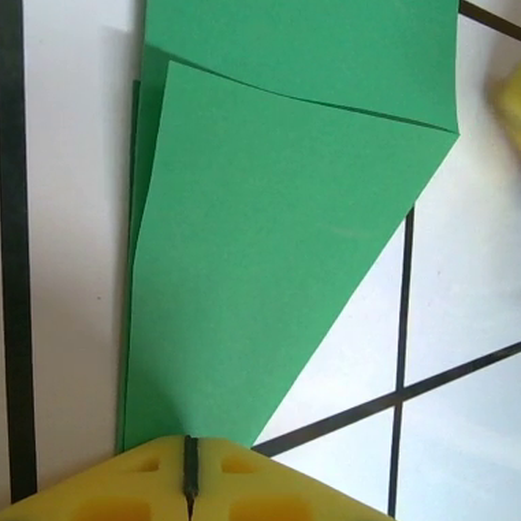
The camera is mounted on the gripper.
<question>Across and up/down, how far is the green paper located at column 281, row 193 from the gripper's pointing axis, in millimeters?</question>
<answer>right: 17, up: 39</answer>
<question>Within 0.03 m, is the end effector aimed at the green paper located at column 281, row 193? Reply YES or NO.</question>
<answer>NO</answer>
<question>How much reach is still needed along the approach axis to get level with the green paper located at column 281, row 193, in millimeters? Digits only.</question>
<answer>30</answer>
